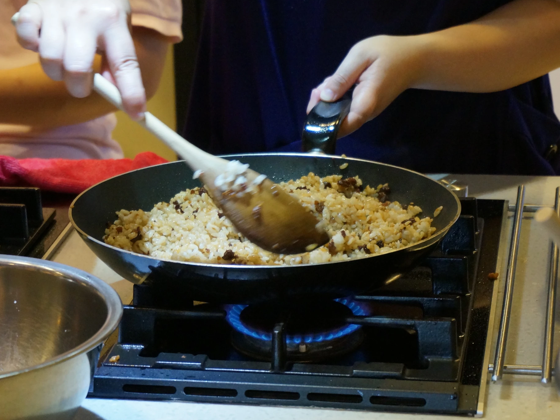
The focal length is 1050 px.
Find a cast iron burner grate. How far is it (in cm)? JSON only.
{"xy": [362, 375], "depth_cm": 64.1}
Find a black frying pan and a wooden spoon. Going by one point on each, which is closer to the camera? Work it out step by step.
Black frying pan: pixel (262, 276), depth ~ 64.6 cm
Wooden spoon: pixel (237, 191), depth ~ 72.4 cm
Comparison: 64.6 < 72.4
Closer: black frying pan
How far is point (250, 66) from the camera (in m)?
1.254
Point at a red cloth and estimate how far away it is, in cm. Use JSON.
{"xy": [55, 171], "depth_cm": 101.7}
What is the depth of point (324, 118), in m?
0.888
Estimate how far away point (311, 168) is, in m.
0.881
